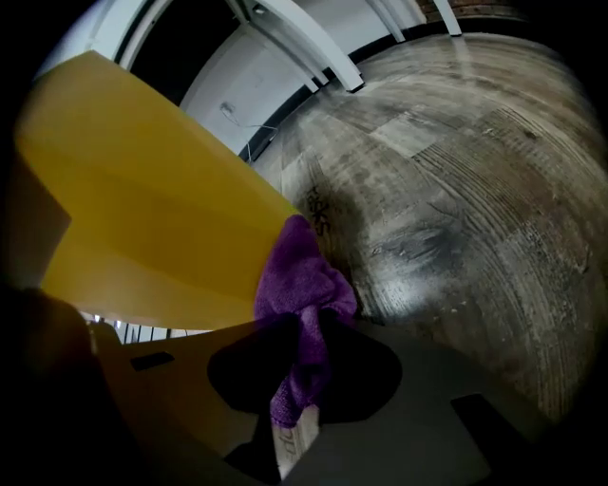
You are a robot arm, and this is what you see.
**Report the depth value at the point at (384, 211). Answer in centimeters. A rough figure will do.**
around 13 centimeters

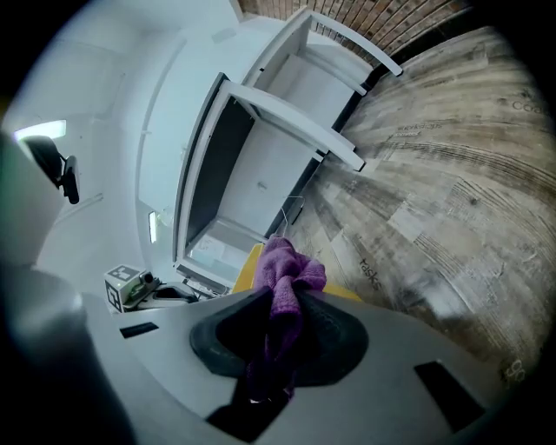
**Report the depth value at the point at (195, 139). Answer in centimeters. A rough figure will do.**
around 47 centimeters

